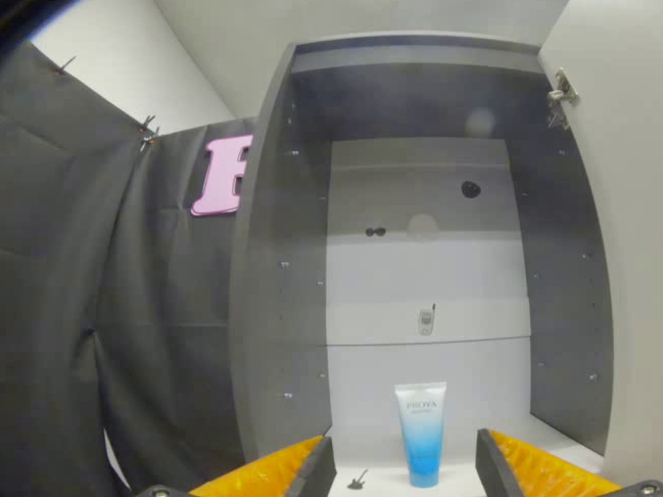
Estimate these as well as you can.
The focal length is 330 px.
nearer to lens (the surface at (419, 302) / the blue-fading plastic tube seen at (421, 433)): The blue-fading plastic tube seen at (421, 433)
shallower of the surface at (393, 475) and the surface at (393, 455): The surface at (393, 475)
viewer distance to the cabinet shelf seen at (458, 489): 22.7 centimeters
the blue-fading plastic tube seen at (421, 433) to the cabinet shelf seen at (458, 489) dist: 8.6 centimeters
deeper of the surface at (347, 350) and the surface at (206, 191): The surface at (206, 191)
the surface at (443, 471) camera range: 28.1 centimeters
